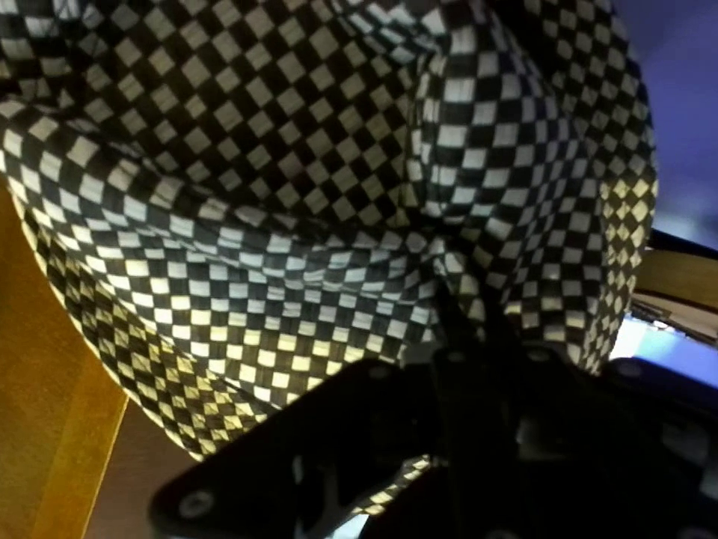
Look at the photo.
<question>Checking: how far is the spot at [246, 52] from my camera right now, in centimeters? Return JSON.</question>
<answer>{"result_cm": 16}</answer>
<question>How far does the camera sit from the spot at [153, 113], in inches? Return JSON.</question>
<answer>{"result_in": 6}</answer>
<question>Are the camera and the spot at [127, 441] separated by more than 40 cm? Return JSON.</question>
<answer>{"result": false}</answer>
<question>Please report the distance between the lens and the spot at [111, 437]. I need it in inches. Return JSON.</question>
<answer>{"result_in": 10}</answer>
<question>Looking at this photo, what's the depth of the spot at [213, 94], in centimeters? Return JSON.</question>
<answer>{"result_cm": 16}</answer>
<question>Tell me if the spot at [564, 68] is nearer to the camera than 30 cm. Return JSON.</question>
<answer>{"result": true}</answer>
